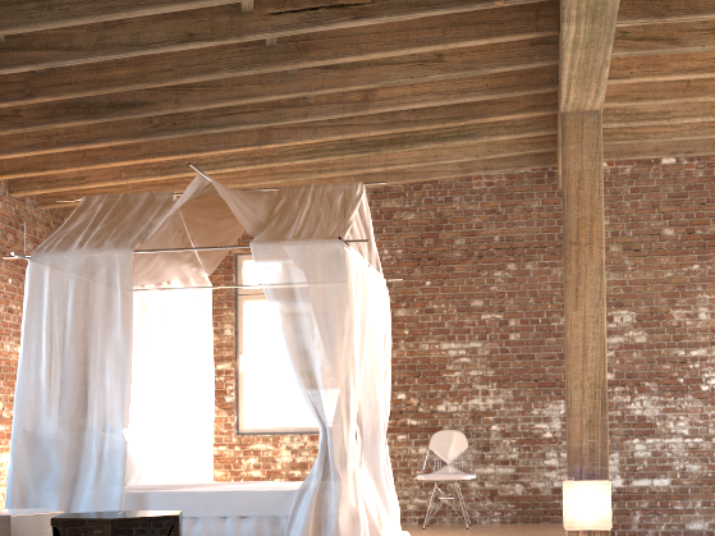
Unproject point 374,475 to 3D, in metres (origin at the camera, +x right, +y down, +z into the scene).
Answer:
(0.13, 1.60, 8.62)

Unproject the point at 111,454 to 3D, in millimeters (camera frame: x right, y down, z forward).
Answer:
(-1632, 1242, 7433)

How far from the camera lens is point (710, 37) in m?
7.78

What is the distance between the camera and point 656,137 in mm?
10082

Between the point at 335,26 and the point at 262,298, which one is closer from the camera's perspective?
the point at 335,26

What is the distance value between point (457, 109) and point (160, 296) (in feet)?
9.43

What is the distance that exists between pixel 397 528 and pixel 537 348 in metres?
2.89

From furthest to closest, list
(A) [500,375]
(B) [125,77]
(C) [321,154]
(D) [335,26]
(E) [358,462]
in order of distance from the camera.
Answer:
1. (A) [500,375]
2. (C) [321,154]
3. (E) [358,462]
4. (B) [125,77]
5. (D) [335,26]

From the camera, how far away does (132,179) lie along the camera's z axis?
10229mm

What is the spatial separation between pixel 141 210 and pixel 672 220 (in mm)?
5022

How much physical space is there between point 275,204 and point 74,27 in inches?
72.1

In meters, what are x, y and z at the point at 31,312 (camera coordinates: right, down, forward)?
(-2.21, 0.31, 7.68)

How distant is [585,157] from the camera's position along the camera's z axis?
26.8 feet

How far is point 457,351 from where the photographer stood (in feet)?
35.2

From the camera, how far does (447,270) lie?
35.7 feet

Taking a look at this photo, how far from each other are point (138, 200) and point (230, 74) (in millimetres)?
1398

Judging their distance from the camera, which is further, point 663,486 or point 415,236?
point 415,236

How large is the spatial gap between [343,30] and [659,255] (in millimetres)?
4374

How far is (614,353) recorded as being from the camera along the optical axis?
10480mm

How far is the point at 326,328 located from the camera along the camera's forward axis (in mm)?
7393

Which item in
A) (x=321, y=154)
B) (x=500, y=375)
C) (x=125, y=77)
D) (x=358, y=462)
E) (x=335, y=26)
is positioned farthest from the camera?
(x=500, y=375)

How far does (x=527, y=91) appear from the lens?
8547mm

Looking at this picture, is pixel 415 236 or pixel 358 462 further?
pixel 415 236
